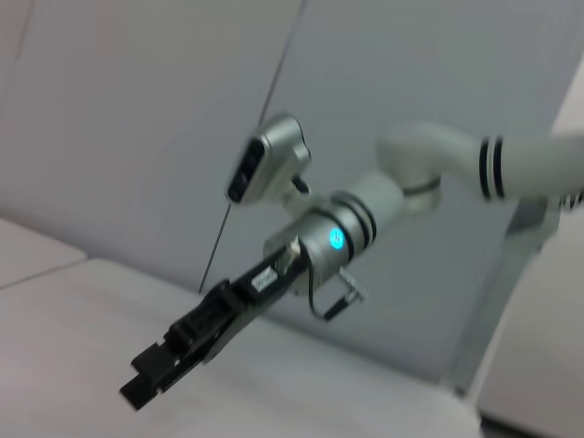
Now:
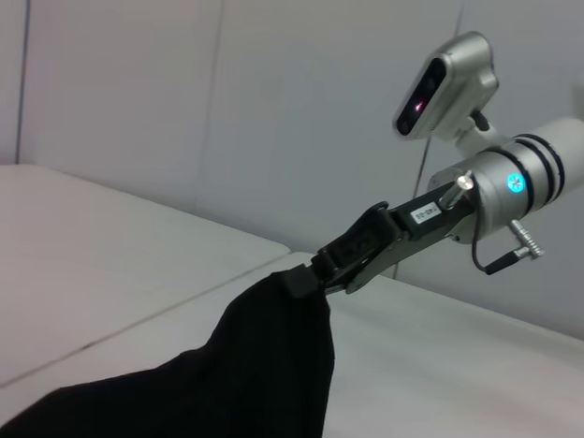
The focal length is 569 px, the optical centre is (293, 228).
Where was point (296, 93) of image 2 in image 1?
[108, 85]
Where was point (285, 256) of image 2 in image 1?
[81, 263]
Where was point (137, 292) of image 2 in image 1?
out of view
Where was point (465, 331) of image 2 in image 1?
[261, 350]
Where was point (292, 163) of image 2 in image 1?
[98, 160]
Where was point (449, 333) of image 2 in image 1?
[245, 352]
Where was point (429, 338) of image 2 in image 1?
[223, 357]
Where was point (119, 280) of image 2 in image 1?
out of view
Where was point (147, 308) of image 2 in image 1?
out of view
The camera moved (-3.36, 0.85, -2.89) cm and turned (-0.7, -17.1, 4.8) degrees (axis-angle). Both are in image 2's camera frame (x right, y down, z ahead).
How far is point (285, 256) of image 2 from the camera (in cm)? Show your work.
In image 1: (81, 263)
Lens distortion: small
Without the rotation = (81, 263) rotated by (0.7, 17.1, -4.8) degrees = (263, 264)
Disparity in x = 263 - 285 = -22 px
Pixels from centre = 263 - 293 = -30 px
Depth = (focal length * move right - pixels from centre * move ahead) / disparity = (569 * (-3.36) - (-30) * (-2.89)) / (-22) = (-1911.84 - 86.7) / (-22) = -1998.54 / (-22) = 90.8 cm
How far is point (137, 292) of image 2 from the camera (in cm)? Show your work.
In image 1: out of view, so can't triangulate
Depth: about 65.1 cm
